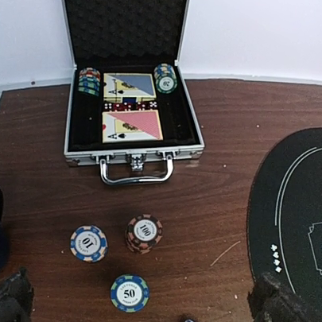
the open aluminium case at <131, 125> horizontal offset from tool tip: 1.4 cm left
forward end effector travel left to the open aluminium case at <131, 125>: 33.4 cm
